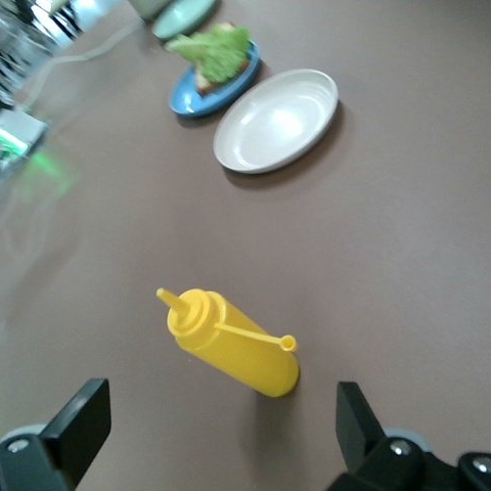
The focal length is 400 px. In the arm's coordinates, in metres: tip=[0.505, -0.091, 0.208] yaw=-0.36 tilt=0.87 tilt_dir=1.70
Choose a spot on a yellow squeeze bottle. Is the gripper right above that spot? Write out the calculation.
Yellow squeeze bottle: pixel (208, 326)
Spot straight below the gripper: (368, 454)
Error right in the image ≈ -0.061 m
Error up in the image ≈ 0.070 m
Image right, in the arm's axes = (cos(yaw), sin(yaw)) = (cos(-0.36), sin(-0.36)) = (0.936, -0.352)
Image up, in the arm's axes = (-sin(yaw), cos(yaw)) = (0.352, 0.936)
Move = error right × image right + error up × image up = -0.061 × (0.936, -0.352) + 0.070 × (0.352, 0.936) = (-0.032, 0.087) m
Goal = tip + move = (0.505, -0.091) + (-0.032, 0.087) = (0.473, -0.004) m
Distance to move = √((-0.032)² + 0.087²) = 0.093 m
Lined up (within 0.02 m)? 0.093 ≥ 0.02, so no
